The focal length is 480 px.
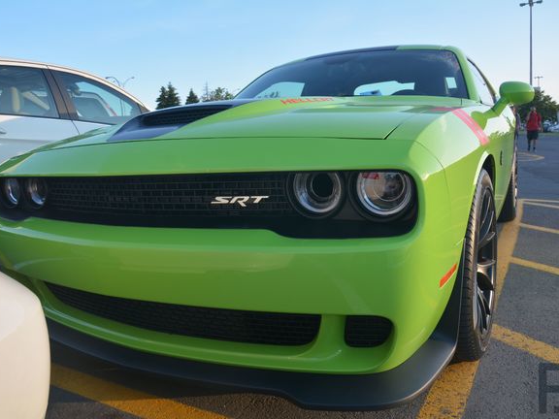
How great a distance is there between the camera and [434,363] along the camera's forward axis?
146cm

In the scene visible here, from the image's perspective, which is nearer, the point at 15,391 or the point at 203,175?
the point at 15,391

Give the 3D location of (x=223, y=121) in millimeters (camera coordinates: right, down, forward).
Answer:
(-203, -319, 1758)

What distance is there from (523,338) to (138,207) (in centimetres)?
187

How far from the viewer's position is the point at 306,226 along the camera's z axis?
56.1 inches

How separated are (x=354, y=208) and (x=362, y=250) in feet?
0.58

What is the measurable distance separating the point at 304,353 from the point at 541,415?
3.09 ft

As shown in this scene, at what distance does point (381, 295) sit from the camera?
128 centimetres

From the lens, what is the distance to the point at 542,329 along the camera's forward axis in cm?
239

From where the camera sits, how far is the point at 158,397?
6.22 ft

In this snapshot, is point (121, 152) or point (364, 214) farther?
point (121, 152)

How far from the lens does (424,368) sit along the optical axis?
56.5 inches

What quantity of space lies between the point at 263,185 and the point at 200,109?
744mm

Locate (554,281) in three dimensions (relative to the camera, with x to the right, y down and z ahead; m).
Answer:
(1.74, 0.46, 3.06)

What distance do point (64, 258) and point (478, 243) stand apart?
160cm

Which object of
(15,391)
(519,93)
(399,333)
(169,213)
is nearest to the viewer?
(15,391)

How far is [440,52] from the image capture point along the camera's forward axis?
3106 mm

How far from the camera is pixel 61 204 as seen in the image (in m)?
1.91

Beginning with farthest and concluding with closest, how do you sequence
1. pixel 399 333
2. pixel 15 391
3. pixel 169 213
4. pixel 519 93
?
pixel 519 93 > pixel 169 213 > pixel 399 333 > pixel 15 391

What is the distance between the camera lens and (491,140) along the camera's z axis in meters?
2.39

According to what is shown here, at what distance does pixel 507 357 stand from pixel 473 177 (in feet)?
2.92

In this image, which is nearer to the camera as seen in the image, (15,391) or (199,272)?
(15,391)

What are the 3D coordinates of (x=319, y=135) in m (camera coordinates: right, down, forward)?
(0.12, -0.22, 1.45)
